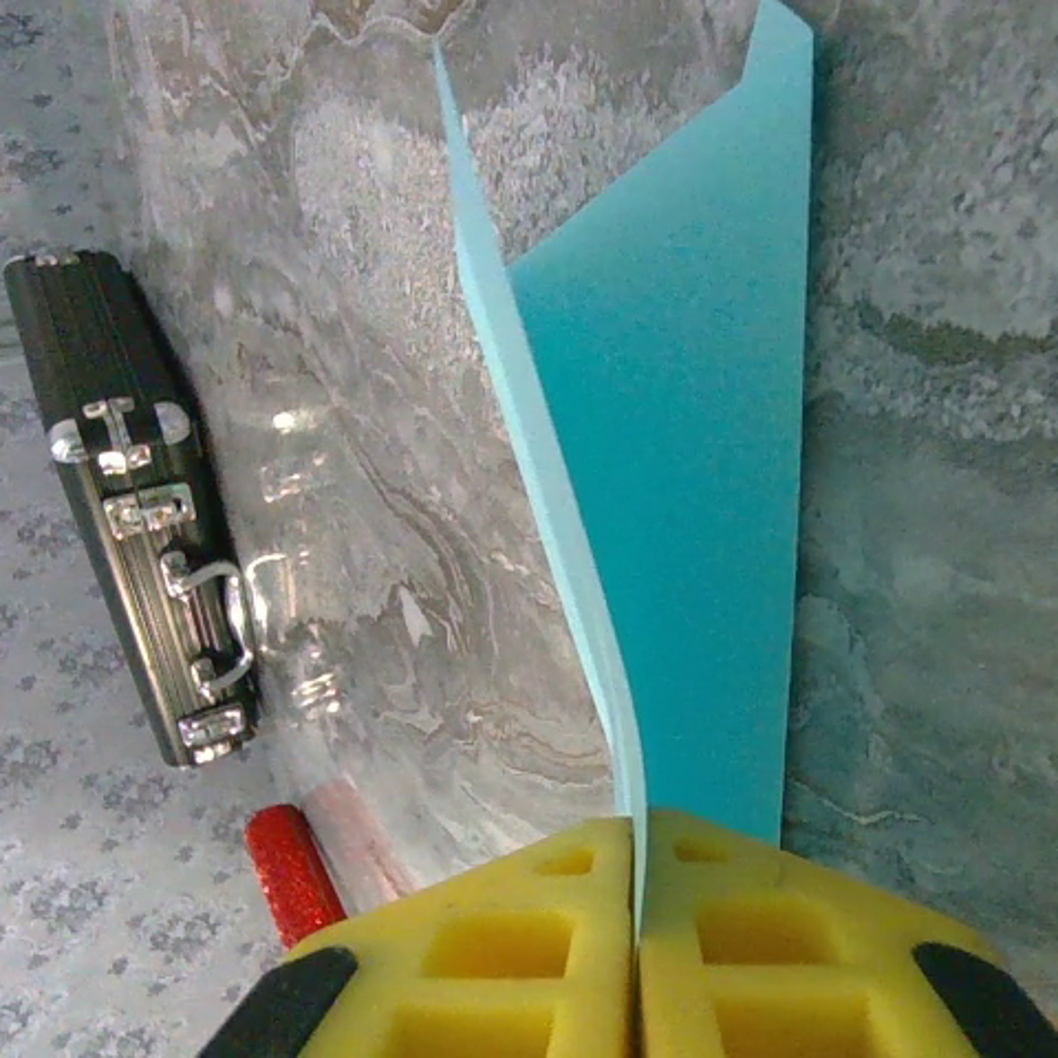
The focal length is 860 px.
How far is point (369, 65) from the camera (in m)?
0.170
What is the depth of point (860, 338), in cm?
9.1
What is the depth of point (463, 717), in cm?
23.8
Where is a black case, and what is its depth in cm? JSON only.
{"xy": [117, 406], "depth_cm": 43.1}
